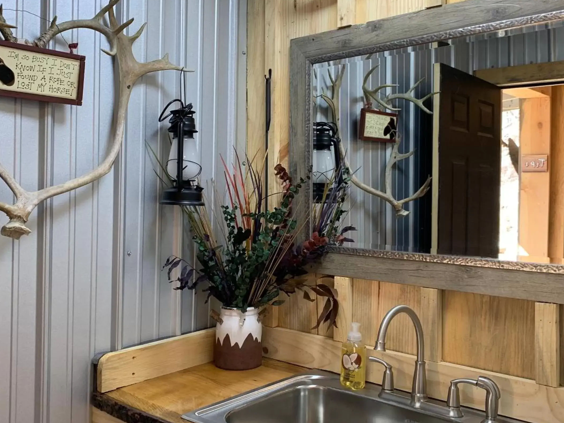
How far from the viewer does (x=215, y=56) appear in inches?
73.1

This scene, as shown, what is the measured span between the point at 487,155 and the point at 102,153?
1030 millimetres

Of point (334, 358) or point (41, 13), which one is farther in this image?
point (334, 358)

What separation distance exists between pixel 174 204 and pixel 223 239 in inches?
11.9

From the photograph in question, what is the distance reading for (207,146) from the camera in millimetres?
1834

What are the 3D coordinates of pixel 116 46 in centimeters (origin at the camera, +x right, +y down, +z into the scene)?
(-46, -46, 154)

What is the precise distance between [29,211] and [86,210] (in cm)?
22

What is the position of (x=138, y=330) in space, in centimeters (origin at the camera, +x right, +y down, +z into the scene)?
(-42, 35, 166)

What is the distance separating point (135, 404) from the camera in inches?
57.7

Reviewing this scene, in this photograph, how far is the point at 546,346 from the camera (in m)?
1.32

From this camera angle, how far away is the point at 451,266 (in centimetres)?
146

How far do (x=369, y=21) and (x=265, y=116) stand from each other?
48 cm

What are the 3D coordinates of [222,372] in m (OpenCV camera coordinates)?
(-0.18, 0.49, 1.72)

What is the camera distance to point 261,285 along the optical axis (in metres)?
1.72

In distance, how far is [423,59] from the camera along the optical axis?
1.51 meters

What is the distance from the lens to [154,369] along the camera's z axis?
166cm

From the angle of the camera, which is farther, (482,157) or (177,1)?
(177,1)

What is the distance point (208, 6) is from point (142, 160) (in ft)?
1.90

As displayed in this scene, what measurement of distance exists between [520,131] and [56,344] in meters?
1.29

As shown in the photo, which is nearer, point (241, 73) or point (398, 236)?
point (398, 236)

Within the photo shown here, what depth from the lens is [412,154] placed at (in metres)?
1.54
